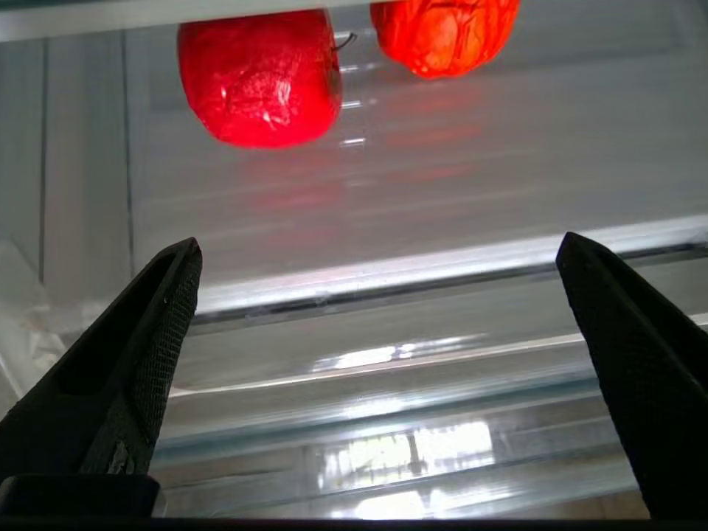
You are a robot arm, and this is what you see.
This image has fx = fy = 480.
Along the camera's viewing axis, the spot at (587, 196) is 284 millimeters out.
The z-distance from the camera to the spot at (678, 283) is 322 millimeters.
The spot at (227, 328) sits 306 millimeters from the camera.
Looking at the spot at (453, 316) and the spot at (212, 290), the camera sits closer to the spot at (212, 290).
The z-distance from the camera to the spot at (593, 226) is 286 millimeters.
